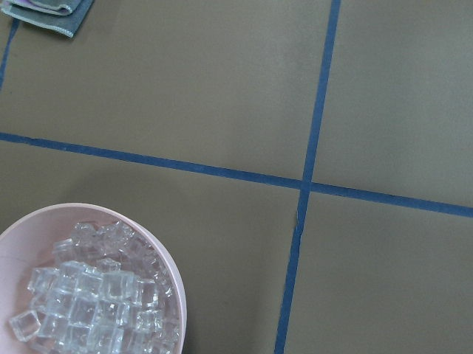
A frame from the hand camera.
- How many centimetres is the ice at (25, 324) from the camera along each axis? The axes are x right, y down, z forward; give signed x, y, z.
= (-21.0, 14.8, 33.7)
